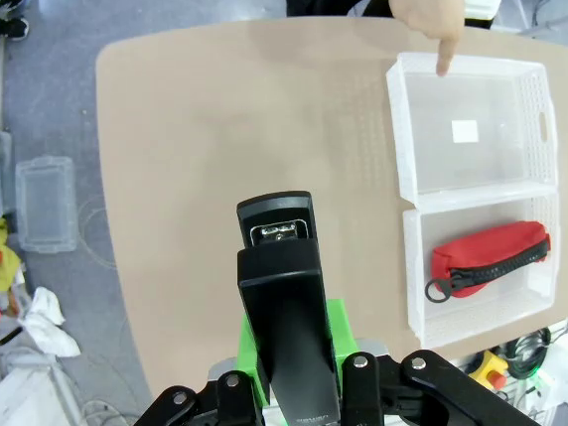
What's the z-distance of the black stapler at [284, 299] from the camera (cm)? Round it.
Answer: Its depth is about 11 cm.
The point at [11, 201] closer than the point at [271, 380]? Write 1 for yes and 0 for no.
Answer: 0
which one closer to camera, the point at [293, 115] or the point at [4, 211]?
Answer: It's the point at [293, 115].
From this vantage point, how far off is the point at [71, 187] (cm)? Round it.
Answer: Its depth is about 113 cm.
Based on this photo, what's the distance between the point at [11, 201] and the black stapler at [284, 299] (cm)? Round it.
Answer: I'd say 142 cm.
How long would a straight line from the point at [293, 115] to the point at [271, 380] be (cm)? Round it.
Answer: About 42 cm.
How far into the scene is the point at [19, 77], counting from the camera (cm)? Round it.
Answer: 103 cm from the camera.
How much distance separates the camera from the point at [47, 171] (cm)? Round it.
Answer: 110 cm.
